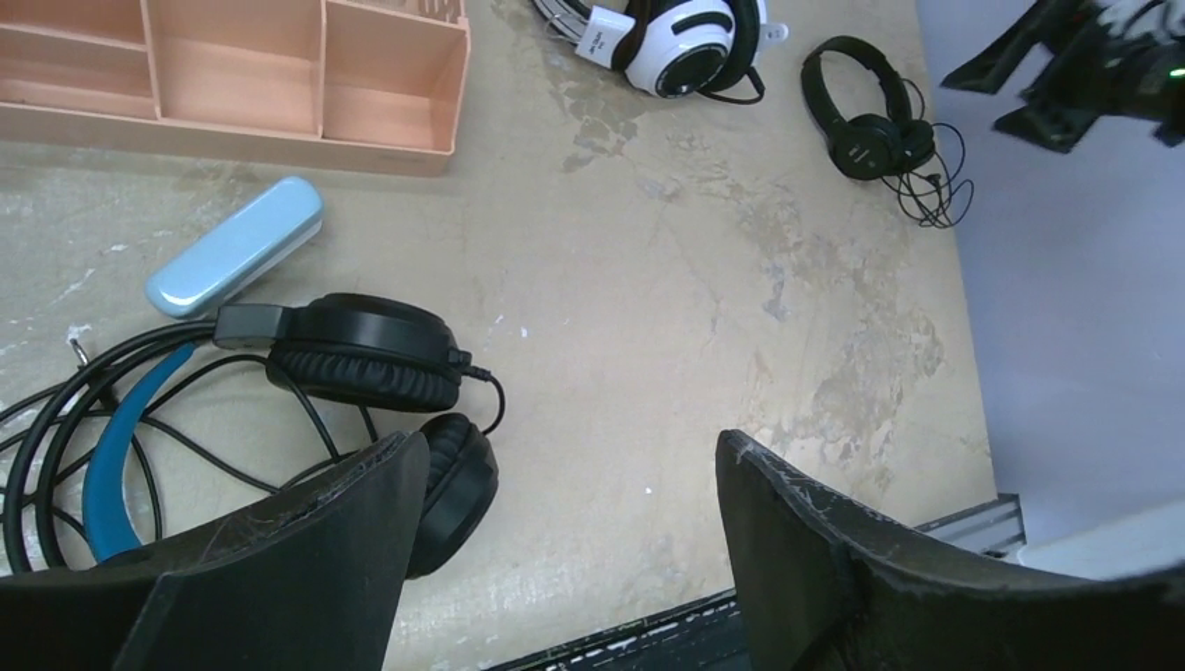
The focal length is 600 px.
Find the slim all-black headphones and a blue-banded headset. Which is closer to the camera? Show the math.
Slim all-black headphones: pixel (882, 147), depth ≈ 62.9 cm
Blue-banded headset: pixel (364, 350), depth ≈ 30.2 cm
Depths: 30.2 < 62.9
Answer: blue-banded headset
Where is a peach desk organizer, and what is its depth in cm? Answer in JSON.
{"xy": [298, 83], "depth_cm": 37.1}
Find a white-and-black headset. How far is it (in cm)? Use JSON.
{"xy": [685, 45], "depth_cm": 47.1}
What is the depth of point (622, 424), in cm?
48.9
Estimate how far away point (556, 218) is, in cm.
48.5
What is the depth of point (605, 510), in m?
0.47
